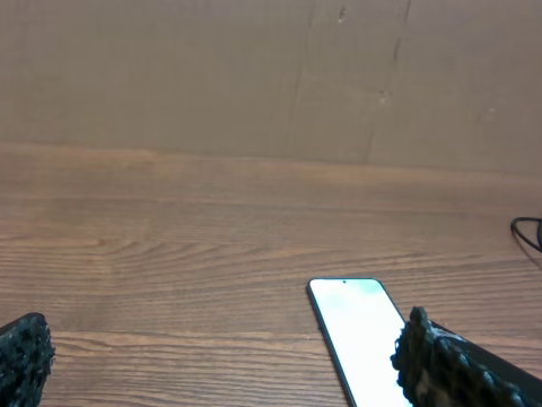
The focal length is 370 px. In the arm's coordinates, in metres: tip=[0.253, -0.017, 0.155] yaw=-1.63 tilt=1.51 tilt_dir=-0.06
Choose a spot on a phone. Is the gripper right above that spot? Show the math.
Phone: at (359, 317)
Going straight down, the gripper lands: below the picture
Offset right in the picture: about 0.131 m
Offset up in the picture: about 0.166 m
Picture right, in the arm's axes = (cos(yaw), sin(yaw)) = (cos(-1.63), sin(-1.63)) = (-0.059, -0.998)
Picture up, in the arm's axes = (-sin(yaw), cos(yaw)) = (0.998, -0.059)
Move = offset right * picture right + offset up * picture up = 0.131 * (-0.059, -0.998) + 0.166 * (0.998, -0.059) = (0.158, -0.141) m
Goal = tip + move = (0.253, -0.017) + (0.158, -0.141) = (0.411, -0.158) m
Distance to move = sqrt(0.158^2 + (-0.141)^2) = 0.212 m
Lined up (within 0.02 m)? 0.212 >= 0.02, so no
